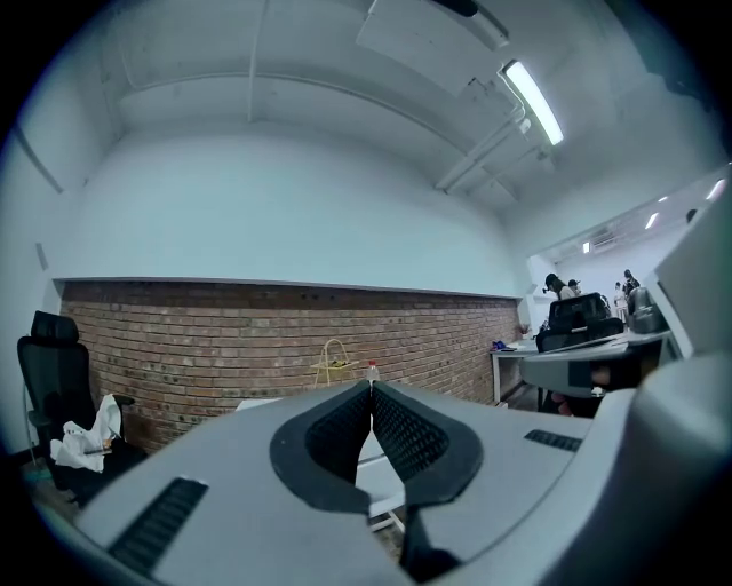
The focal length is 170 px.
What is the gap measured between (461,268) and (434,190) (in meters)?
0.992

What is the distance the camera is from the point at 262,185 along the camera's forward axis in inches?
37.99

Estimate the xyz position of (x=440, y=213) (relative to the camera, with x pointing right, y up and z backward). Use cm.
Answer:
(78.2, 91.3, -172.2)

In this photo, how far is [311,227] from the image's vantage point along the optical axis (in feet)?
3.477

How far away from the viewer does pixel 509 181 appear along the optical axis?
2118 millimetres

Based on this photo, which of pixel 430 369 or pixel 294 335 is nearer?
pixel 294 335

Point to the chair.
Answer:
(378, 464)

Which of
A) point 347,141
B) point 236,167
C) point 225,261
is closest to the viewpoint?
point 225,261

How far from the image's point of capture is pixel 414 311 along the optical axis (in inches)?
55.76

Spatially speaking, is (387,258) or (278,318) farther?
(387,258)

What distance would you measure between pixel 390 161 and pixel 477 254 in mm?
1457

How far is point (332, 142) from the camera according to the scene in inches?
51.75

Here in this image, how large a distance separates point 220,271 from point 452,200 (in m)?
2.453

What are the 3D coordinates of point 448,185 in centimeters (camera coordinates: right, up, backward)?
(99.9, 139.6, -186.3)

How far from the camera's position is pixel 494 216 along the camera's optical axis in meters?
2.531

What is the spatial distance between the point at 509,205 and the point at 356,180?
9.959 feet

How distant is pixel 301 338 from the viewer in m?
1.008

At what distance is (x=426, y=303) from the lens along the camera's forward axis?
148.9 cm
